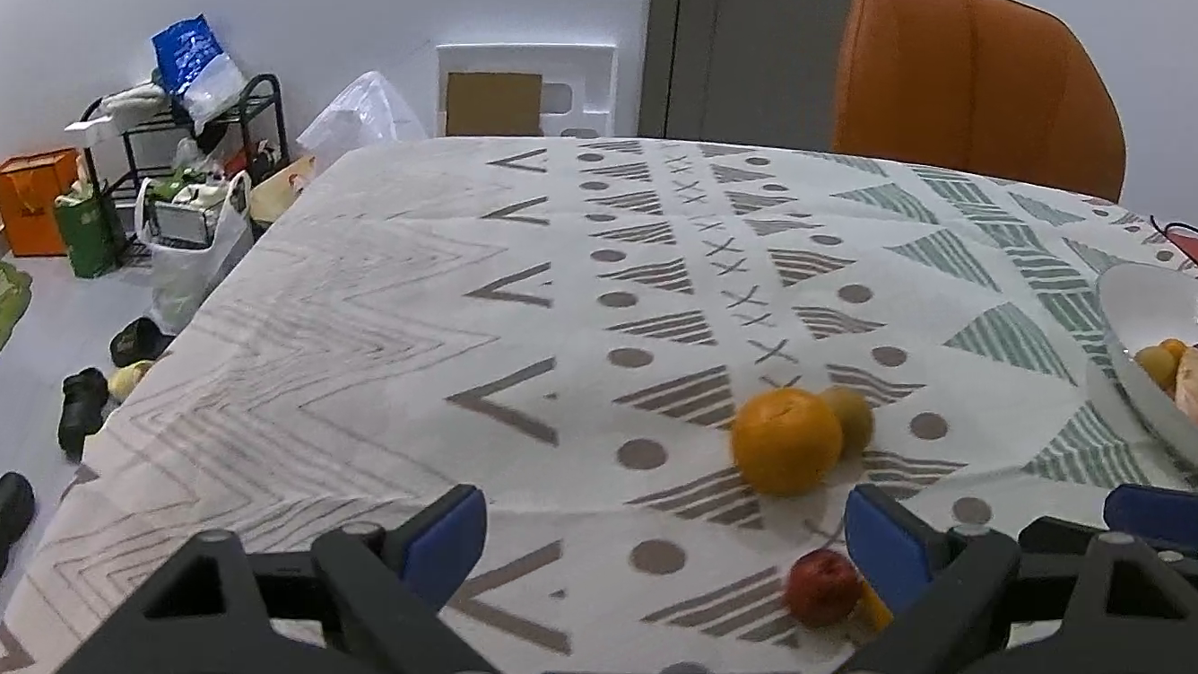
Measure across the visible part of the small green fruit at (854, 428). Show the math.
Real size: about 2.8 cm
Edge pixels: (841, 386), (862, 453)
Size in the image = sqrt((862 - 841)^2 + (453 - 386)^2) = 70 px
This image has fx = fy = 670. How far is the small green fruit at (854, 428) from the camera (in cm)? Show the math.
Distance from the camera = focal length * real size / size in the image = 670 * 2.8 / 70 = 26.8 cm
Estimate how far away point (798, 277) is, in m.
0.350
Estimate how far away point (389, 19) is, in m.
1.462
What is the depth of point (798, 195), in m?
0.451
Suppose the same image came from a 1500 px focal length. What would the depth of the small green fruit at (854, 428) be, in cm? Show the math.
Distance from the camera = focal length * real size / size in the image = 1500 * 2.8 / 70 = 60.0 cm
